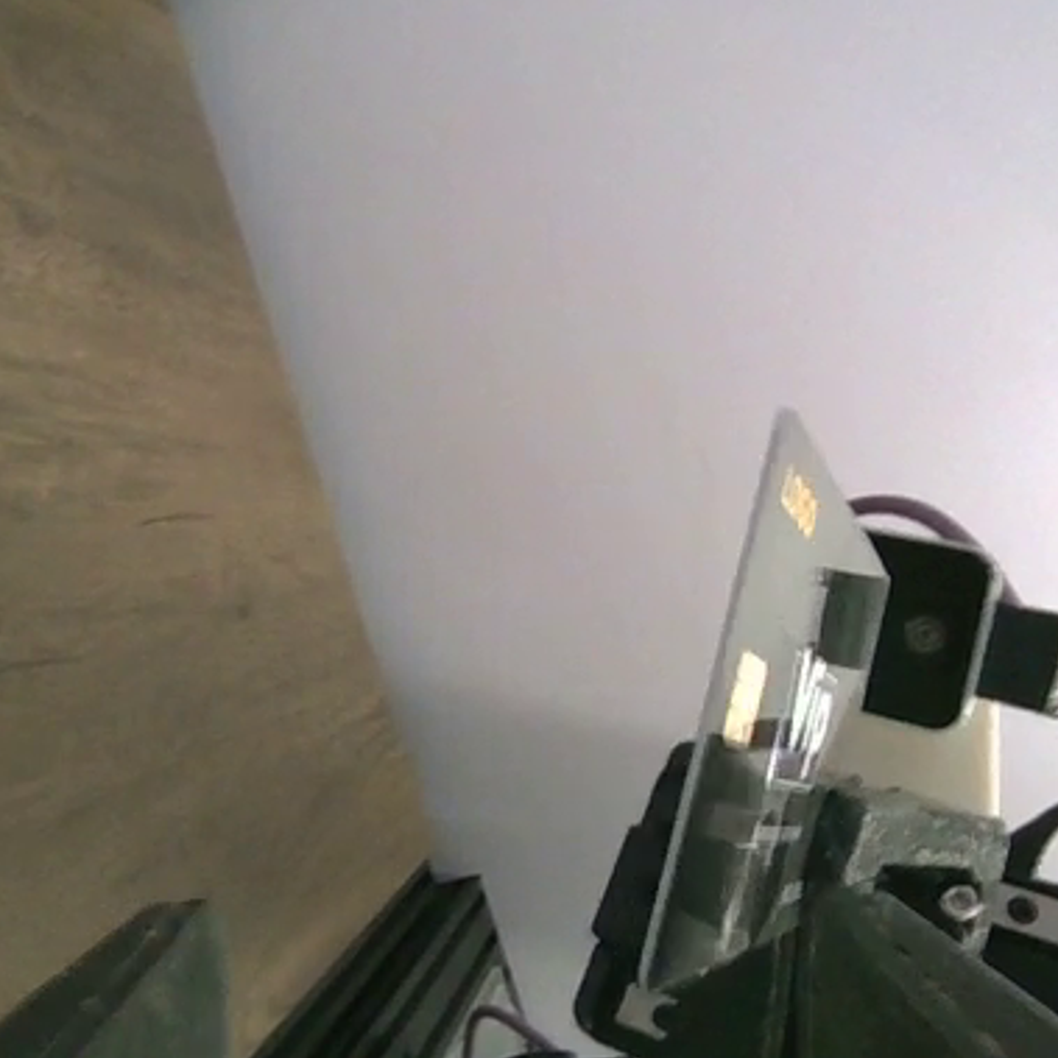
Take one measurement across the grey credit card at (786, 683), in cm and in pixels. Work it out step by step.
Real span ~ 5.4 cm
Endpoints: (717, 964), (835, 487)
Apparent span = sqrt((835 - 717)**2 + (964 - 487)**2) = 491 px
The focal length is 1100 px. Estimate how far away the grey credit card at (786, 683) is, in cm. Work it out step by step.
Depth = focal length * real span / apparent span = 1100 * 5.4 / 491 = 12.1 cm
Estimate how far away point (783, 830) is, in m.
0.136
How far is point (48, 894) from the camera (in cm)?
40.0
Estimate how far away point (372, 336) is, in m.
0.805
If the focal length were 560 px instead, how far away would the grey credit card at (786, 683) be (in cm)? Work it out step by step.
Depth = focal length * real span / apparent span = 560 * 5.4 / 491 = 6.2 cm
